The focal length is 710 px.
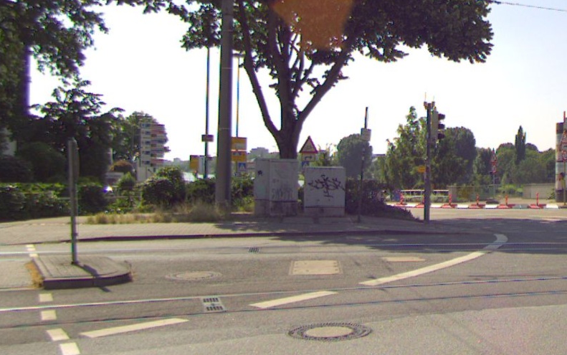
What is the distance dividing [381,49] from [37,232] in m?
17.9

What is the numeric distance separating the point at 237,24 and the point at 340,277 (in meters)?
22.2

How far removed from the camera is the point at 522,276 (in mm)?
9081

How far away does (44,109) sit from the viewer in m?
36.1

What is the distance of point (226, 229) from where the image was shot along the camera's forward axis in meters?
16.0

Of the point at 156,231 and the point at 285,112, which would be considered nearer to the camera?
the point at 156,231

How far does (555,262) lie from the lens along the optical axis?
1012 centimetres

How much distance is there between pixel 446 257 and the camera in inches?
427

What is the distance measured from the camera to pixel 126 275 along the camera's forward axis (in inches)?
382

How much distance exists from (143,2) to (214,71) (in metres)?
7.84

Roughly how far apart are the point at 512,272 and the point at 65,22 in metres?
38.4

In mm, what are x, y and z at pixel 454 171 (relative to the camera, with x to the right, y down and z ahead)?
(14166, -470, 57241)

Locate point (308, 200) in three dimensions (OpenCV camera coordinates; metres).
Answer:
(0.75, 0.63, 20.29)

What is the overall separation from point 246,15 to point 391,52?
617 cm

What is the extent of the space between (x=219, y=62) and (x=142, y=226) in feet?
21.0

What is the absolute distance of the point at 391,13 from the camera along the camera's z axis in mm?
23130

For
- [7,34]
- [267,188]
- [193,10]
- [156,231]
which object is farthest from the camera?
[7,34]

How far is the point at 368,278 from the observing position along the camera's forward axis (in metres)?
9.15

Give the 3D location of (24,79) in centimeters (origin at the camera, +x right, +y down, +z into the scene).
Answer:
(-1307, -489, 4023)

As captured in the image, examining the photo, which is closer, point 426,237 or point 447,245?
point 447,245

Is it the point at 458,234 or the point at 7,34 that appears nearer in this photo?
the point at 458,234

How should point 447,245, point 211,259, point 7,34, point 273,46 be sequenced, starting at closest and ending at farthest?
point 211,259
point 447,245
point 273,46
point 7,34

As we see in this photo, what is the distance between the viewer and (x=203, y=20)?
92.5ft
